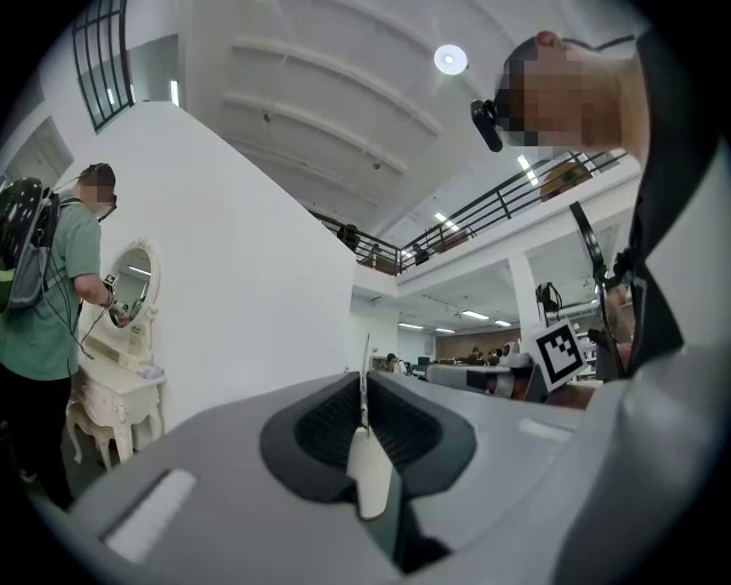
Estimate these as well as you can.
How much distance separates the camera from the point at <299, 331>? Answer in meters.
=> Approx. 1.18 metres.
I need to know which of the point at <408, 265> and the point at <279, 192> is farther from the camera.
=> The point at <408, 265>.
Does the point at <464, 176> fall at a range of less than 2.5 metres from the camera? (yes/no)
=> No.
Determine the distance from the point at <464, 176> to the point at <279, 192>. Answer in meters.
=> Approx. 5.37 metres.
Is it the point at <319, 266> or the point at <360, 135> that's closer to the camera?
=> The point at <319, 266>.
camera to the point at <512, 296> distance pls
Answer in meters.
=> Approx. 3.48 metres.
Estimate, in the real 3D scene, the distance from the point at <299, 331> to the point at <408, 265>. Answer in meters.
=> Approx. 3.29 metres.
